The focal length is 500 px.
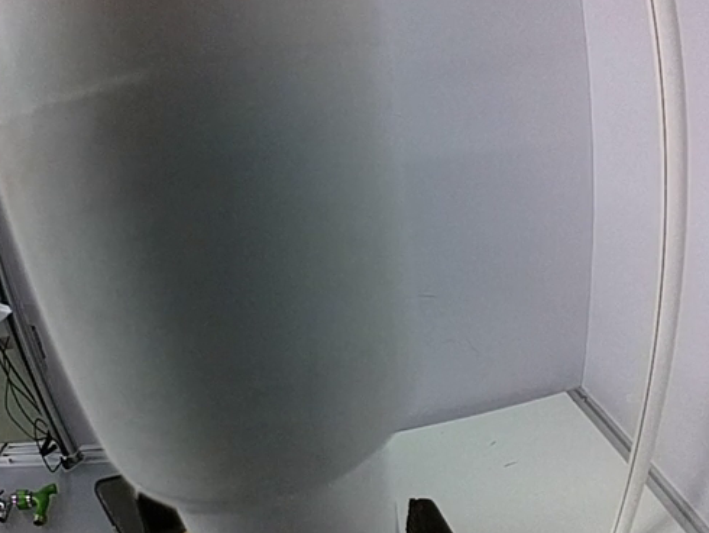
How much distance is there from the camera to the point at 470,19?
2.342ft

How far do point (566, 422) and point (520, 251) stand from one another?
0.33 metres

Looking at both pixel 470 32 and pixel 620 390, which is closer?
pixel 470 32

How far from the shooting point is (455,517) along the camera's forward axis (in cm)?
67.4

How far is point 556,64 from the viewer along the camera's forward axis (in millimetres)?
756

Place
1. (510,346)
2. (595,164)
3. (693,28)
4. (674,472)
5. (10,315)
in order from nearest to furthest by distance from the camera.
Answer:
(693,28), (674,472), (10,315), (595,164), (510,346)

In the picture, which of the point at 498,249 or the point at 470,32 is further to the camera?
the point at 498,249

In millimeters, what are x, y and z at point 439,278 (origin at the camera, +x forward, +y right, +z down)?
(844, 144, 21)

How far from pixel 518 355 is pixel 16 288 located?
3.062 feet

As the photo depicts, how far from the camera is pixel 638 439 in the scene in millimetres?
442

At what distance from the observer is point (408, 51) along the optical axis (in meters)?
0.72

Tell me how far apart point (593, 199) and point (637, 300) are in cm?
20.6

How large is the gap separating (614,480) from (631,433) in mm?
140

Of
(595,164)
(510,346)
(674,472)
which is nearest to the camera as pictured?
(674,472)

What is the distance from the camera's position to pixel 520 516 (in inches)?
25.75

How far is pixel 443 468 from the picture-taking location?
0.79 meters

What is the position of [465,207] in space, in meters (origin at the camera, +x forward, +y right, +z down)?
(0.812, 0.184, -0.097)

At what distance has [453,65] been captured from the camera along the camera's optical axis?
73.4 cm

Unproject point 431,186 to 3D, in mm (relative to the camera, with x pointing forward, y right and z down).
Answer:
(792, 125, -129)

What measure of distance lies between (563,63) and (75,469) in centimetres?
117.5

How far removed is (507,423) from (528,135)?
0.52 m

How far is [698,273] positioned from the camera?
57.6 centimetres

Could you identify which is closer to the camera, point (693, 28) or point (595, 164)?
point (693, 28)
